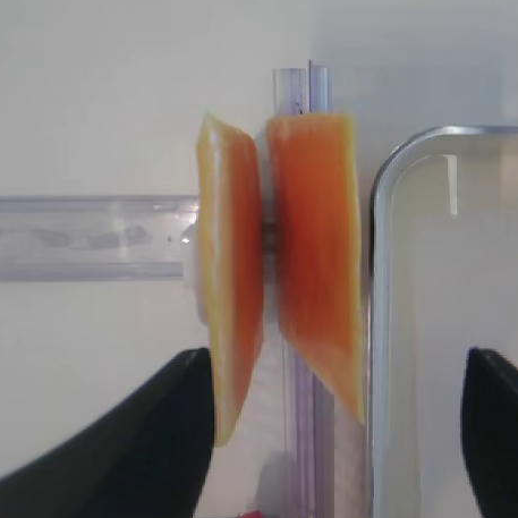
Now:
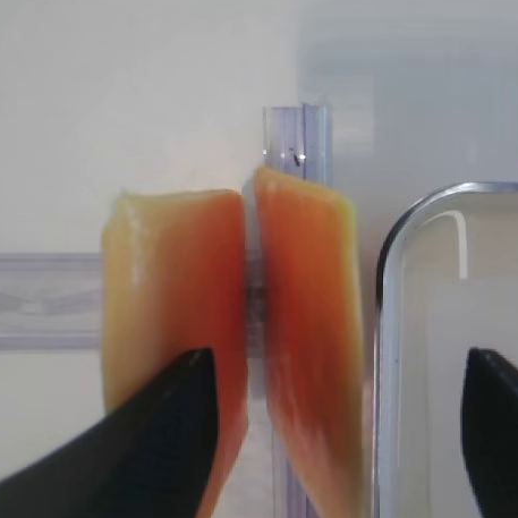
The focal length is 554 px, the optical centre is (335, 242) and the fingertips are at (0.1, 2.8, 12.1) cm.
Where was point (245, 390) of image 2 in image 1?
[262, 311]
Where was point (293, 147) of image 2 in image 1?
[298, 102]
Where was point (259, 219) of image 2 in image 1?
[271, 161]
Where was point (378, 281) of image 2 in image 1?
[370, 215]
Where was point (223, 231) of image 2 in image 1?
[250, 169]
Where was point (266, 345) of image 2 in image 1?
[278, 270]
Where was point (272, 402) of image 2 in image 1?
[284, 319]
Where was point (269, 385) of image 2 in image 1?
[280, 306]
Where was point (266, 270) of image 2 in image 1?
[279, 204]
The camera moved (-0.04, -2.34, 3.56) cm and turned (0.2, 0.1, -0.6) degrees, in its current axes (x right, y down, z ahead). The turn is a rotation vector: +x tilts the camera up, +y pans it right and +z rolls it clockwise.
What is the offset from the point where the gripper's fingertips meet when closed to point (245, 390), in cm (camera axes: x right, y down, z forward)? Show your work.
In image 1: (262, 311)
Lens distortion: small
With the camera's turn undone = (262, 311) rotated by (-0.2, -0.1, 0.6) degrees = (260, 312)
Parallax in y = 312 - 390 = -78 px
Pixels from centre = 312 - 242 = 70 px
Depth = (focal length * move down - pixels from centre * move ahead) / parallax = (554 * (-2.34) - 70 * 3.56) / (-78) = (-1296.36 - 249.2) / (-78) = -1545.56 / (-78) = 19.8 cm
Right of the camera = (x - centre x) * depth / focal length = (245 - 335) * 19.8 / 554 = -3.2 cm
Down from the camera = (y - centre y) * depth / focal length = (390 - 242) * 19.8 / 554 = 5.3 cm
Offset = (right, down, depth) - fingertips = (-3.2, 5.3, 19.8) - (0.1, 2.8, 12.1) = (-3.3, 2.5, 7.7) cm
Between the fingers? no
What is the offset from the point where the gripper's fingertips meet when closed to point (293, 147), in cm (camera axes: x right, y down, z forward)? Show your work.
In image 1: (298, 102)
Lens distortion: small
With the camera's turn undone = (298, 102) rotated by (-0.2, -0.1, 0.6) degrees = (299, 104)
Parallax in y = 104 - 147 = -43 px
Pixels from centre = 104 - 242 = -138 px
Depth = (focal length * move down - pixels from centre * move ahead) / parallax = (554 * (-2.34) - (-138) * 3.56) / (-43) = (-1296.36 - (-491.28)) / (-43) = -805.08 / (-43) = 18.7 cm
Right of the camera = (x - centre x) * depth / focal length = (293 - 335) * 18.7 / 554 = -1.4 cm
Down from the camera = (y - centre y) * depth / focal length = (147 - 242) * 18.7 / 554 = -3.2 cm
Offset = (right, down, depth) - fingertips = (-1.4, -3.2, 18.7) - (0.1, 2.8, 12.1) = (-1.5, -6.0, 6.6) cm
Between the fingers? no
